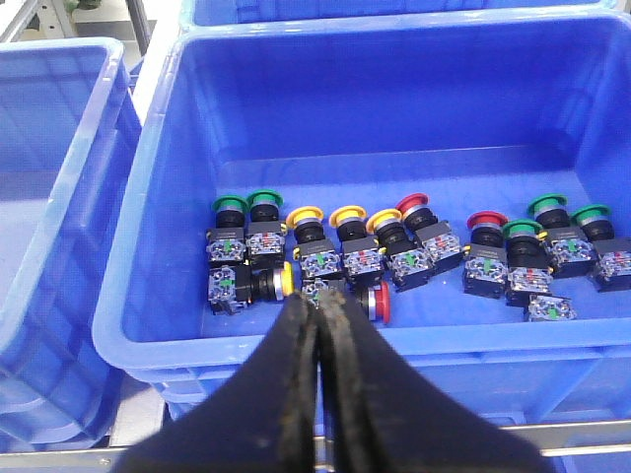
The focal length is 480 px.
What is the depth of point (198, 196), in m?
0.454
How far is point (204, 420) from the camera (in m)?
0.067
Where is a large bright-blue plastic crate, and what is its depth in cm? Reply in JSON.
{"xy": [494, 108], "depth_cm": 52.4}
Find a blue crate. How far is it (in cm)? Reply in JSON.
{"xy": [69, 120], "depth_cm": 51.0}
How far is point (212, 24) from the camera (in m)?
0.524
